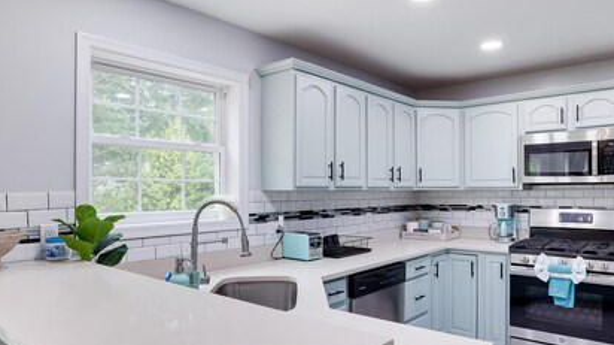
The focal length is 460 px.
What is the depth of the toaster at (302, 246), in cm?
308.0
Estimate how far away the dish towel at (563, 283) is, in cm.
329.0
